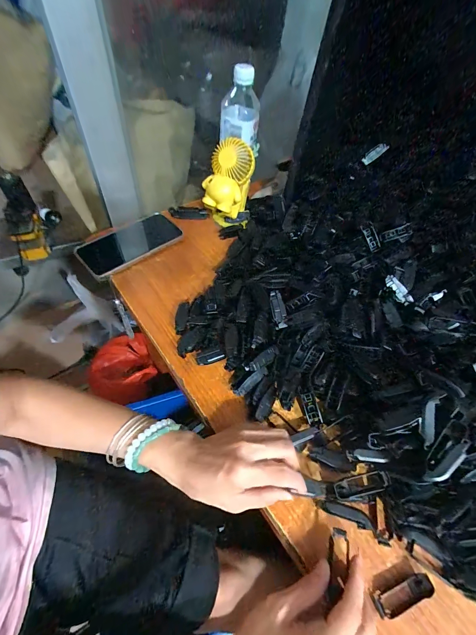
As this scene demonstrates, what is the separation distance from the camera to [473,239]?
16.60 inches

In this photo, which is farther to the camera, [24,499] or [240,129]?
[240,129]

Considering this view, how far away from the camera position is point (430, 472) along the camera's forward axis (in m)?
0.263

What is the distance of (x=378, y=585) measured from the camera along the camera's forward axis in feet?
0.855

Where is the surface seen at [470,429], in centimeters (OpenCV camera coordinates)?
(22.2, 10.7, 27.0)

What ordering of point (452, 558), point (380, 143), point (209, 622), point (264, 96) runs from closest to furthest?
point (452, 558), point (209, 622), point (380, 143), point (264, 96)

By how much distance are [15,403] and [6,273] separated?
1.197 meters

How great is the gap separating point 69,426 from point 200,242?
34.1cm

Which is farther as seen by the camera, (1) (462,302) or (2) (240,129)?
(2) (240,129)

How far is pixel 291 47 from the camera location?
0.819 metres

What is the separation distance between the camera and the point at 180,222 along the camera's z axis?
539 millimetres

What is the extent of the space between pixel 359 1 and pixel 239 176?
0.751 ft

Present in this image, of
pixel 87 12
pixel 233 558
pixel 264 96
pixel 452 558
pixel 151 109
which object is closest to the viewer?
pixel 452 558

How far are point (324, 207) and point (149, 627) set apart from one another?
613 mm

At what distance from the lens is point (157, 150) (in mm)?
764

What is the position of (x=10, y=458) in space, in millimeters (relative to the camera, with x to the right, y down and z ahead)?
(-286, 176, 354)

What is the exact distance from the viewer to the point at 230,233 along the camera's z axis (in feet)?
1.735

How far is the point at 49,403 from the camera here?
0.977ft

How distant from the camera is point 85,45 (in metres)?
0.416

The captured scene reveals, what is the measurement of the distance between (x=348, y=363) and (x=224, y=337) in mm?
156

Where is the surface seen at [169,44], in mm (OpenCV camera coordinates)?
(-105, -418, 432)

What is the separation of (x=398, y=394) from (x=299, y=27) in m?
1.012
